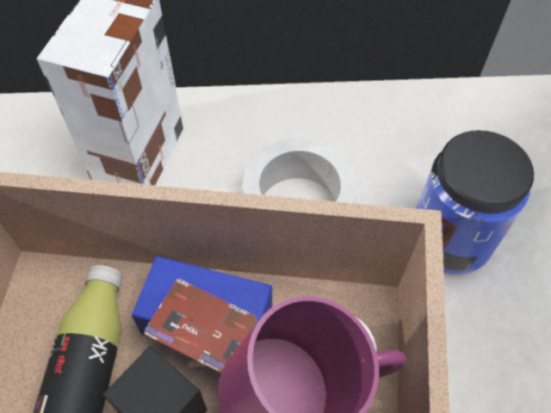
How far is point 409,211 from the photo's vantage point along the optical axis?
477mm

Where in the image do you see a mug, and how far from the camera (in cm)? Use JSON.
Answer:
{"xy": [305, 362], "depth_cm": 46.2}

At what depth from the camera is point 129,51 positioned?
1.620 ft

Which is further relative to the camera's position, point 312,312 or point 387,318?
point 387,318

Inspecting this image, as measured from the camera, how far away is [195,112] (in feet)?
2.239

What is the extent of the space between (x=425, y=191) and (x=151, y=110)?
0.256 metres

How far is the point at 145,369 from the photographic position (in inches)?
18.37

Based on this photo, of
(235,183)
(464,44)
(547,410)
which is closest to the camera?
(547,410)

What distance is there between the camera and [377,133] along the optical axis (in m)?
0.668

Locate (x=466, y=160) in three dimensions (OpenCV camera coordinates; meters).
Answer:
(0.153, -0.037, 0.499)

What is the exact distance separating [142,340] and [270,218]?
16.5 cm

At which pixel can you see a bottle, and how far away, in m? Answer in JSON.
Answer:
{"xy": [84, 348], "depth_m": 0.488}

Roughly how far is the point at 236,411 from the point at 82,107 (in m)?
0.280

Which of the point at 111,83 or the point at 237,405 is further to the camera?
the point at 111,83

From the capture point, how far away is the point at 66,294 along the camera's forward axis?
0.566 meters

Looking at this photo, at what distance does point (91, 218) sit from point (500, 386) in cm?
37.3

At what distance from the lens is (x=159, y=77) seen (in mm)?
567

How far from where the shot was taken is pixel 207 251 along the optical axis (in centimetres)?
55.0

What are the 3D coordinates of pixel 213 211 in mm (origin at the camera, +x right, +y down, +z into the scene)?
(-48, 4, 488)
